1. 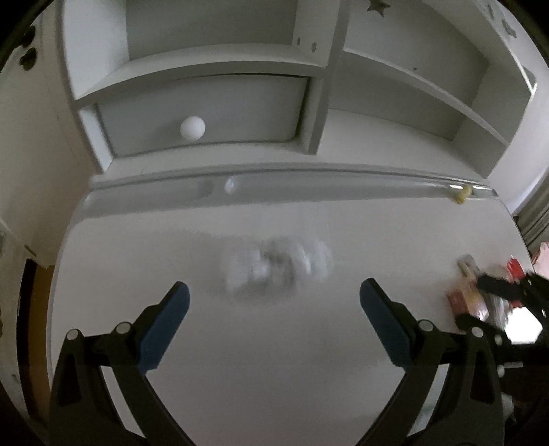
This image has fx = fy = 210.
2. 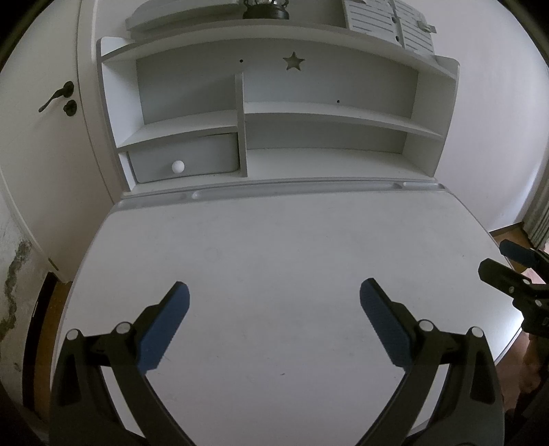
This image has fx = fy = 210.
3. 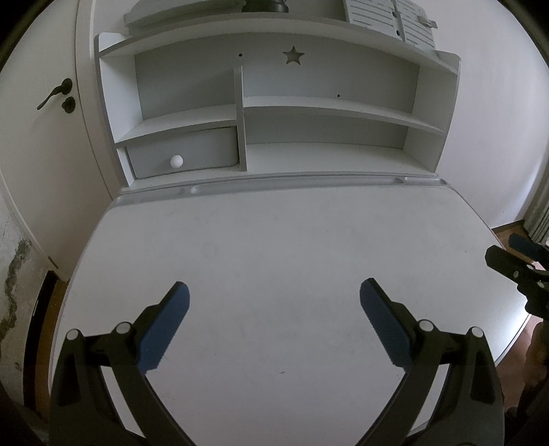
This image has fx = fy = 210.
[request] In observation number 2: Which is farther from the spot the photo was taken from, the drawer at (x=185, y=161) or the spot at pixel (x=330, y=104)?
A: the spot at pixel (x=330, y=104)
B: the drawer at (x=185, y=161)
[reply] A: the spot at pixel (x=330, y=104)
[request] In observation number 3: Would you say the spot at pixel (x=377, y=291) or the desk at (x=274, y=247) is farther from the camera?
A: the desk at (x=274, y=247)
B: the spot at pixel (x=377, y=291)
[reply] A: the desk at (x=274, y=247)
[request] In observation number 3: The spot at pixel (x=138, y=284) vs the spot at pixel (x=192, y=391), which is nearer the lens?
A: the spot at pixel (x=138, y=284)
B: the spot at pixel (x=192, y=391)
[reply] B: the spot at pixel (x=192, y=391)
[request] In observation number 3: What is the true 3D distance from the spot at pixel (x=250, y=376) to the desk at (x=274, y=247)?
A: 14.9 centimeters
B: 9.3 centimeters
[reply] A: 14.9 centimeters
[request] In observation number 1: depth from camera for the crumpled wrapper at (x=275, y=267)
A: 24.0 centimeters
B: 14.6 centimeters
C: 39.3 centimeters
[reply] B: 14.6 centimeters
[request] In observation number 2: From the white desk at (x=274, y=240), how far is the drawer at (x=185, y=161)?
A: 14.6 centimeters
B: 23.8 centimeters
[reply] B: 23.8 centimeters
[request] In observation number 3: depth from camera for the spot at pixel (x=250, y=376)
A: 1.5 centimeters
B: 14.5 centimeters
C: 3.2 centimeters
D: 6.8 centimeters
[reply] B: 14.5 centimeters
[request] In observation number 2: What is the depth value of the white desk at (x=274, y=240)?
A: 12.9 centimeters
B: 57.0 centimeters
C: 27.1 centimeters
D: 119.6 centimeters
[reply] C: 27.1 centimeters
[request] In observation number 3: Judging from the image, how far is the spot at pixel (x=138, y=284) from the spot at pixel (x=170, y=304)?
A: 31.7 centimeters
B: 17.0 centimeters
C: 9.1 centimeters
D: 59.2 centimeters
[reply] B: 17.0 centimeters
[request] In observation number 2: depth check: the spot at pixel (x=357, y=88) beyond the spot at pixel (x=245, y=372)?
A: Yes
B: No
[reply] A: Yes
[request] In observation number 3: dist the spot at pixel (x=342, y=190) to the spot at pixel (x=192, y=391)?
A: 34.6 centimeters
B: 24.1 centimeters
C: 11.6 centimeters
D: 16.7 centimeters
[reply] A: 34.6 centimeters
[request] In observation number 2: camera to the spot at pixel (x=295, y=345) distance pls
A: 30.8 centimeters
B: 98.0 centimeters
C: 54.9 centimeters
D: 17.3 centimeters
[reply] D: 17.3 centimeters
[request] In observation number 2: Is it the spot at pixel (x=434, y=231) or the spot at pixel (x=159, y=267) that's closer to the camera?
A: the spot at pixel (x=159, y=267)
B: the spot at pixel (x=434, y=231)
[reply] A: the spot at pixel (x=159, y=267)
